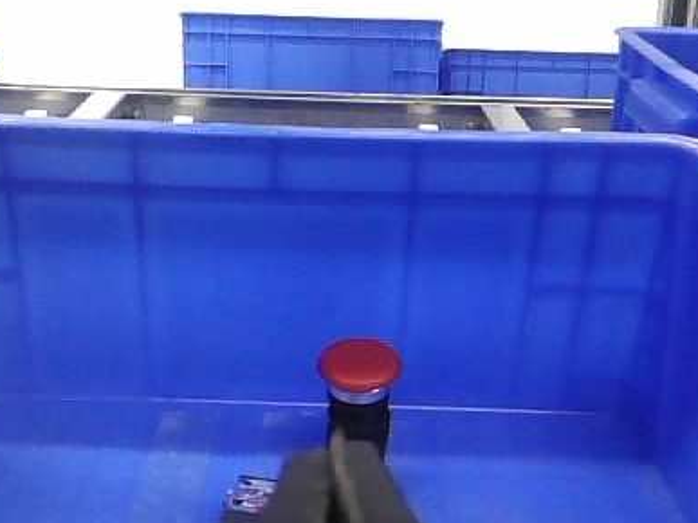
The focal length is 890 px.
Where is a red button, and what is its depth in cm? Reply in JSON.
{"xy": [359, 365], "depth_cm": 40.3}
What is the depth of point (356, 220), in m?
0.448
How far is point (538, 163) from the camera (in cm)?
43.6
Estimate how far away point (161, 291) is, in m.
0.465
